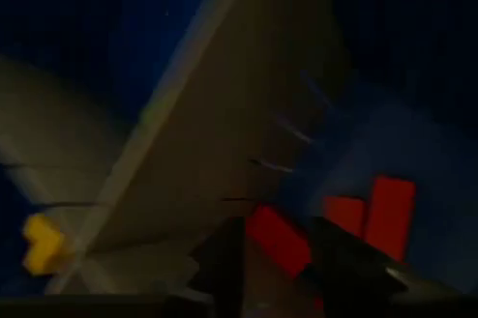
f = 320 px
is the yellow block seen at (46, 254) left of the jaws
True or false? True
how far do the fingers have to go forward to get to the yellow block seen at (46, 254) ~230 millimeters
